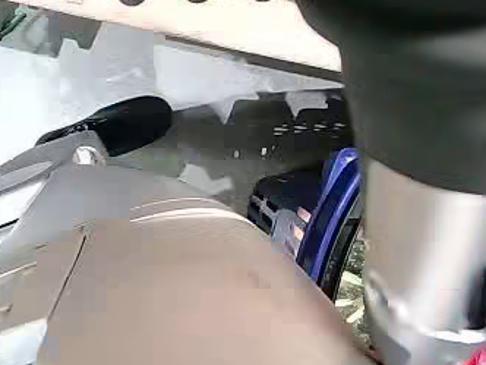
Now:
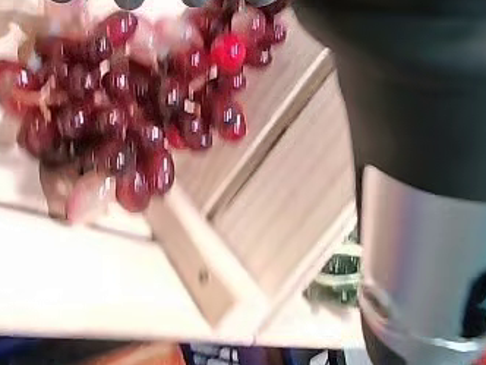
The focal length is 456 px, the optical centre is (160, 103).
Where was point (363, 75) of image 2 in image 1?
on the gripper
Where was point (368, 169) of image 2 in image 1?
on the gripper
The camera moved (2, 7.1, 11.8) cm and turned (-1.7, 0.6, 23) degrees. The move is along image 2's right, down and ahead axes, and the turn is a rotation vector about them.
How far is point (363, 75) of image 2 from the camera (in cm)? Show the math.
Same point in image 1: it moves with the camera, so can't triangulate
Depth ≈ 5.7 cm
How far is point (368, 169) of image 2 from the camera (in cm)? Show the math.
Same point in image 1: it moves with the camera, so can't triangulate
Depth ≈ 6.5 cm
